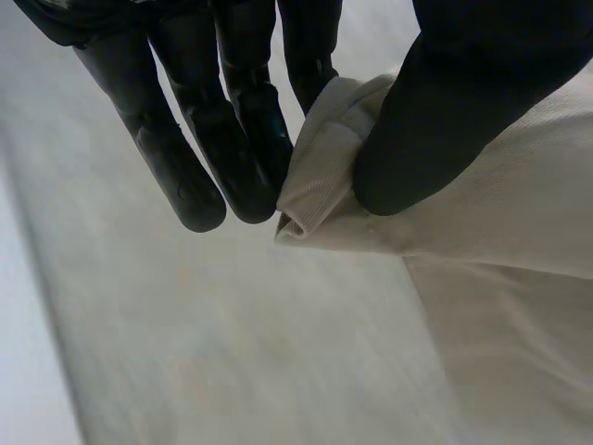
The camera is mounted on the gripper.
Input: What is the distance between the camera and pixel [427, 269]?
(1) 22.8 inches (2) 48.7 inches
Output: (1)
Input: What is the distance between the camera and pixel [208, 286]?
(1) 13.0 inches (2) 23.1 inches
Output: (2)
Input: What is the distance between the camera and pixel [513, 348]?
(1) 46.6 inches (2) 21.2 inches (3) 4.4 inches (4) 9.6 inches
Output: (2)
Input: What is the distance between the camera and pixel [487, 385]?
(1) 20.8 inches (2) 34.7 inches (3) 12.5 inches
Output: (1)
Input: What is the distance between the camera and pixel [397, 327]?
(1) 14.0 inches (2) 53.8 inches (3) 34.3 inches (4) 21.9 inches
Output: (4)
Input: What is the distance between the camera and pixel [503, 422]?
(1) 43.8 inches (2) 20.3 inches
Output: (2)
